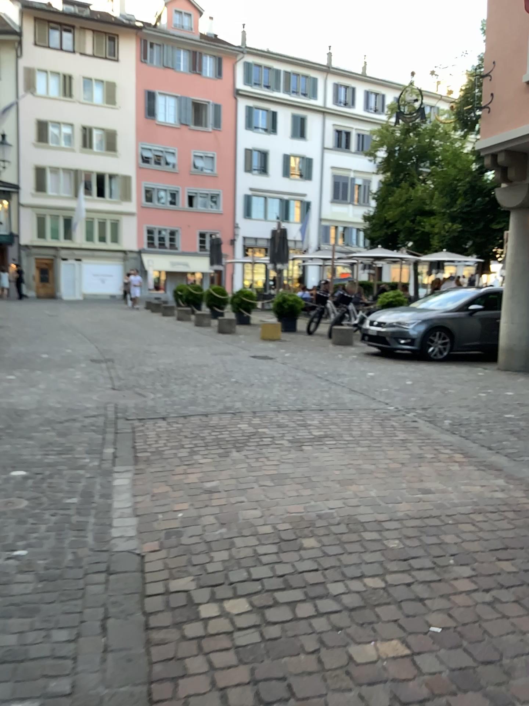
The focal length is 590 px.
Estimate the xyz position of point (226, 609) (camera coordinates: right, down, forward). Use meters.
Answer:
(-0.15, 1.04, 2.33)

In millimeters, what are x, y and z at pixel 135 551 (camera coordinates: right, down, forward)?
(-618, 992, 2848)

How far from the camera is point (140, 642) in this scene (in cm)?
215

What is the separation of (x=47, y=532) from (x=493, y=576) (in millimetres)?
2164

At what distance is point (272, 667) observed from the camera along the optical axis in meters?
1.97

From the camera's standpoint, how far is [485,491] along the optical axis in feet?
11.9

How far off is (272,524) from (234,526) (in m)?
0.20

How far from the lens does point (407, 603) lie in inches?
92.7

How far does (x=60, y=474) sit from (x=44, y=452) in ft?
1.92

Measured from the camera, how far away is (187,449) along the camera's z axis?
457cm

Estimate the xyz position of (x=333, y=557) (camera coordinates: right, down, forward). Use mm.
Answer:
(325, 983, 2750)

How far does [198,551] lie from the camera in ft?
9.29

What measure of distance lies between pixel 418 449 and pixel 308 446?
846 millimetres

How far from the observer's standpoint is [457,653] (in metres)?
2.04

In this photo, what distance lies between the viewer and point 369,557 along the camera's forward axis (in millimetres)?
2750

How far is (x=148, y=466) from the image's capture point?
4152mm

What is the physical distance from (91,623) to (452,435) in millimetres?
3523

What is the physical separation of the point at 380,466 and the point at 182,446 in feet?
5.07
